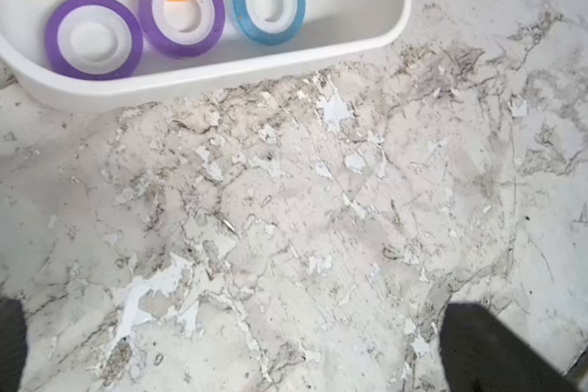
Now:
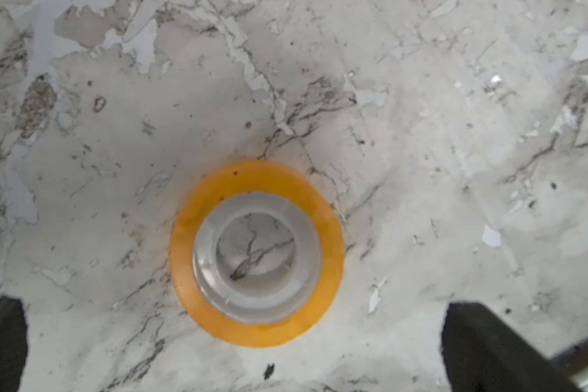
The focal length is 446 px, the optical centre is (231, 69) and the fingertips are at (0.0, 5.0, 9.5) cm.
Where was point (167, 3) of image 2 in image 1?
[205, 291]
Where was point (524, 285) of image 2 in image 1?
out of view
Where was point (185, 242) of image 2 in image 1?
out of view
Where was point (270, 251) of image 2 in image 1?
out of view
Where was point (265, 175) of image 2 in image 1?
out of view
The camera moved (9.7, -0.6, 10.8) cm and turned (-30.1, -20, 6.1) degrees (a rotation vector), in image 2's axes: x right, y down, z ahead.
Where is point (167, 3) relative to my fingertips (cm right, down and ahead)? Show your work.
Same point in image 1: (205, 291)
Lens distortion: small
Corrected for the turn = (205, 291) rotated by (30.1, 20, -6.1) degrees = (373, 36)
Parallax in x = 373 − 167 = 206 px
Pixels from centre = 373 − 231 = 142 px
Depth = (focal length × move right − pixels from centre × move ahead) / parallax = (446 × 9.7 − 142 × 10.8) / 206 = (4326.2 − 1533.6) / 206 = 2792.6 / 206 = 13.6 cm
Right of the camera = (x − centre x) × depth / focal length = (167 − 231) × 13.6 / 446 = -2.0 cm
Down from the camera = (y − centre y) × depth / focal length = (3 − 69) × 13.6 / 446 = -2.0 cm
Offset = (right, down, depth) − fingertips = (-2.0, -2.0, 13.6) − (0.0, 5.0, 9.5) = (-2.0, -7.0, 4.1) cm
Between the fingers? no
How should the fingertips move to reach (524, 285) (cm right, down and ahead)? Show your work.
Same point in image 1: out of view, so can't triangulate
Depth by eye ≈ 14.9 cm
Right of the camera ≈ 9.8 cm
Down from the camera ≈ 6.7 cm
Offset = (right, down, depth) − fingertips = (9.8, 6.7, 14.9) − (0.0, 5.0, 9.5) = (9.8, 1.7, 5.4) cm
Between the fingers? no
